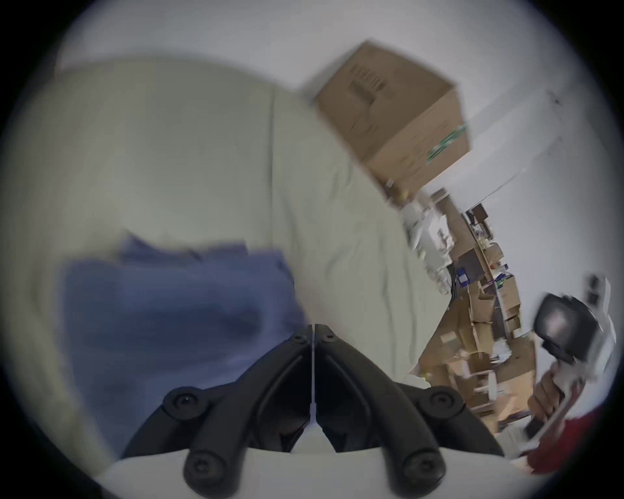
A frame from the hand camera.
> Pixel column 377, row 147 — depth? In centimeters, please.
60.8 centimeters
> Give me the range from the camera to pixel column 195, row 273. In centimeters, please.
14.9 centimeters
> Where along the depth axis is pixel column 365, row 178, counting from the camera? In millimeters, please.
649 millimeters
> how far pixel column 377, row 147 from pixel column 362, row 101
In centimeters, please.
28.5 centimeters
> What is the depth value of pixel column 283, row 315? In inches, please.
7.6 inches
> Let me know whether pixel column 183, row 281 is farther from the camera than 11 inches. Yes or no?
no
